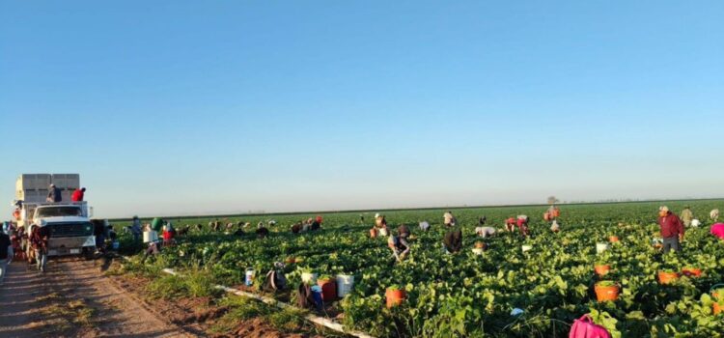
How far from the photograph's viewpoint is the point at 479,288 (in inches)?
385

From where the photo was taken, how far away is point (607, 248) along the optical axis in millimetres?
17766

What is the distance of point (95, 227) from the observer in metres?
22.4

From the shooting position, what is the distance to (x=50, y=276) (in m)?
16.1

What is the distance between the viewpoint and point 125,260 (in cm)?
2016

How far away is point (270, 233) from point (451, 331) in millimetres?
27715

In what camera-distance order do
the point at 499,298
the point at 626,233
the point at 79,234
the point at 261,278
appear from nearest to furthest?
the point at 499,298, the point at 261,278, the point at 79,234, the point at 626,233

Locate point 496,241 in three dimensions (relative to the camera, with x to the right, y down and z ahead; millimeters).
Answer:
(5967, 3230, 22359)

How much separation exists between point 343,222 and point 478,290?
3905cm

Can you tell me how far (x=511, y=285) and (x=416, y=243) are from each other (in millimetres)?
12687

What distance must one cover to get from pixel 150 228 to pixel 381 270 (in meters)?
17.3

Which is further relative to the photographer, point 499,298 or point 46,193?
point 46,193

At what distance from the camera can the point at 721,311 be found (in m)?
6.68

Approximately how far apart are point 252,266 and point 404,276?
5238 mm

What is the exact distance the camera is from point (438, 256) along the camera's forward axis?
16.6 m

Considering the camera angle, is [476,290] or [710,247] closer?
[476,290]

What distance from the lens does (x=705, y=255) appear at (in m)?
14.0

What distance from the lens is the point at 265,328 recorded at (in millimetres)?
8555

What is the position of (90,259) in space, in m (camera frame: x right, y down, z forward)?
(-11.49, 3.82, 21.34)

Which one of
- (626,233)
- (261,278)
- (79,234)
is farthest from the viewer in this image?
(626,233)

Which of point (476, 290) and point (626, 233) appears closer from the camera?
point (476, 290)

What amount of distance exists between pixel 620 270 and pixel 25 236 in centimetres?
2325

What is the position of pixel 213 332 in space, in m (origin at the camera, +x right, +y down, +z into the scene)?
(-2.51, 2.77, 8.54)
